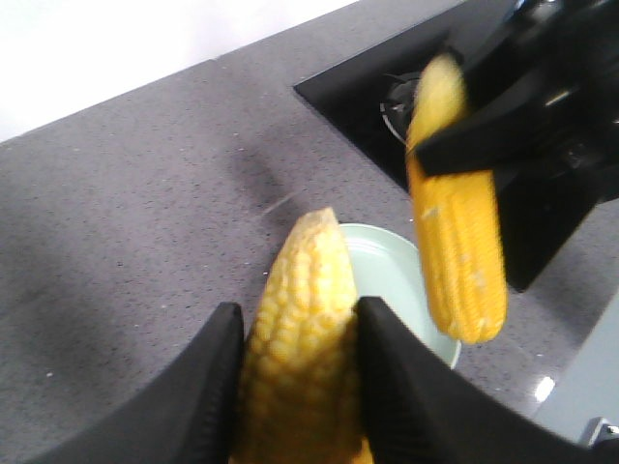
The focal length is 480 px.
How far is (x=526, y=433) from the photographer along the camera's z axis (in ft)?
0.21

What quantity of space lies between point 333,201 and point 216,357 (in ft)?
1.69

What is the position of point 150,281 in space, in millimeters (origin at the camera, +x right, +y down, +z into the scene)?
(-153, 73, 487)

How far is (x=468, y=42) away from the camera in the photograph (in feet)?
0.72

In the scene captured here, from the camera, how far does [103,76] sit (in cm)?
57.9

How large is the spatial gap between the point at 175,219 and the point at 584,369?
48.7 cm

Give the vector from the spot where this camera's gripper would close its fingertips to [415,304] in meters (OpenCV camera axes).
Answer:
(0.126, 0.074, 0.411)

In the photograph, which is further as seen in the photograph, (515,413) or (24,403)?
(24,403)

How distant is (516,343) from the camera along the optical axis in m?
0.54

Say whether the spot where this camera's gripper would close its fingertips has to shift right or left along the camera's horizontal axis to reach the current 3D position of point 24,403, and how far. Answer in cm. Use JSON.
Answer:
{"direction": "left", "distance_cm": 23.3}

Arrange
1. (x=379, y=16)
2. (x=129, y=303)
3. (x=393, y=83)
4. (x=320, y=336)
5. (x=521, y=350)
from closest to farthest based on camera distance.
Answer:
1. (x=320, y=336)
2. (x=129, y=303)
3. (x=521, y=350)
4. (x=393, y=83)
5. (x=379, y=16)

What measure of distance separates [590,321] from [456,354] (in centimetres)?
21.3

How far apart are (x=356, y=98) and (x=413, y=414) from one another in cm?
67.2

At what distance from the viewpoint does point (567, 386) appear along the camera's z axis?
1.719ft

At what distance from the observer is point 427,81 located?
242 mm

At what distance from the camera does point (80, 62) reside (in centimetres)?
54.1

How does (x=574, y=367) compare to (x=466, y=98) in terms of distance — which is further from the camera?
(x=574, y=367)

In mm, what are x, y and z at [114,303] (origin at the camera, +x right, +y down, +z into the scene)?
(-182, 91, 467)

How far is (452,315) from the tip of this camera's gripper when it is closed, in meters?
0.12

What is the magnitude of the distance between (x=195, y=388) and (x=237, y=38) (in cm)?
69.5

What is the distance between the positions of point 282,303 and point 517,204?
62.9 centimetres

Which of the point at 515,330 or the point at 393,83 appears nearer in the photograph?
the point at 515,330

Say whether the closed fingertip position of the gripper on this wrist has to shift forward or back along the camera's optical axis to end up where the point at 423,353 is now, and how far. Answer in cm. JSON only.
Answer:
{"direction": "back", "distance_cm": 3.5}

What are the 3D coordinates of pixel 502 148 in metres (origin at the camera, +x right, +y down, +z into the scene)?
(0.092, -0.028, 0.221)

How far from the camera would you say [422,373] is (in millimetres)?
78

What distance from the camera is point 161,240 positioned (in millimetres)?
516

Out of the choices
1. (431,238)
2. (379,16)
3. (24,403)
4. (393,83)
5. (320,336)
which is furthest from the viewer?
(379,16)
